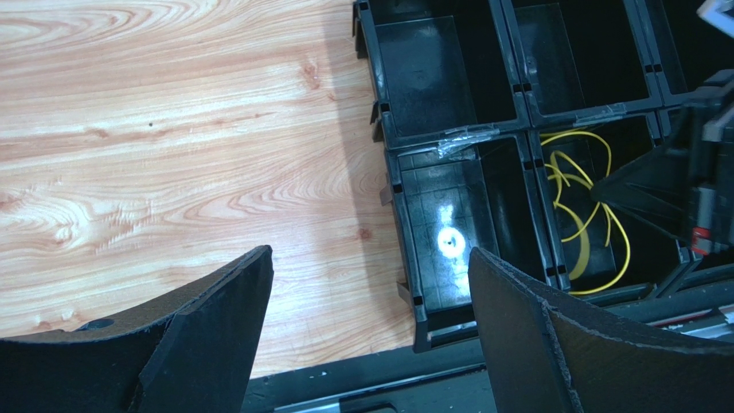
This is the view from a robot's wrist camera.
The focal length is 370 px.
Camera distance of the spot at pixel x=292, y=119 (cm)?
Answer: That's 37.3 cm.
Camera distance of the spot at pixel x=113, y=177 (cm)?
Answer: That's 35.4 cm.
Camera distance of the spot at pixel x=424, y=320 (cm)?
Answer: That's 29.2 cm.
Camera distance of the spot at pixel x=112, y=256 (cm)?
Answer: That's 34.8 cm.
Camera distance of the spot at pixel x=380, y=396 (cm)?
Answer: That's 36.0 cm.
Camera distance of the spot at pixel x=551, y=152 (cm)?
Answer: That's 38.9 cm.
